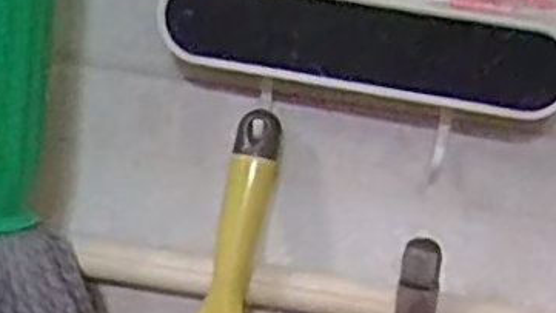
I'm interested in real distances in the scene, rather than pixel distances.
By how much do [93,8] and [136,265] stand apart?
0.156 m

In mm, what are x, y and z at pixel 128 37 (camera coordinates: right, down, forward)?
(-90, -71, 556)

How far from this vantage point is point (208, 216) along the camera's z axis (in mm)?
556

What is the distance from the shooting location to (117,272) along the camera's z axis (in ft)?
1.818

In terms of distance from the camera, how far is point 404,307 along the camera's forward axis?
527 millimetres

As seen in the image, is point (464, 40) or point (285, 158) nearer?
point (464, 40)

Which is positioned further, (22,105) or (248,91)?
(248,91)

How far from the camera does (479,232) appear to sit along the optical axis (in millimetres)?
546

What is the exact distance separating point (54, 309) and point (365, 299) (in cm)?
17.6

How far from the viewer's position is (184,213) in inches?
22.02

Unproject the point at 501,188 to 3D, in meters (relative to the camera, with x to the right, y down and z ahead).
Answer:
(0.130, 0.019, 0.532)

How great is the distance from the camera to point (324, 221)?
56.1cm

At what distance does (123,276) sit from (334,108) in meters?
0.162

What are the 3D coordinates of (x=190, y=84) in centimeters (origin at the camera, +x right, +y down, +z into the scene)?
(-5.3, -4.4, 55.5)

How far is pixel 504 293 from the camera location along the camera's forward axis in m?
0.555

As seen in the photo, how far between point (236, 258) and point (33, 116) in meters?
0.137

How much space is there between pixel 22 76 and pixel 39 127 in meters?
0.031

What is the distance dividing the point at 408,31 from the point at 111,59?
0.623 feet

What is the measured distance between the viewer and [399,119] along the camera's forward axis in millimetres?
531

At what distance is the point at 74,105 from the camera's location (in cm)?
56.9
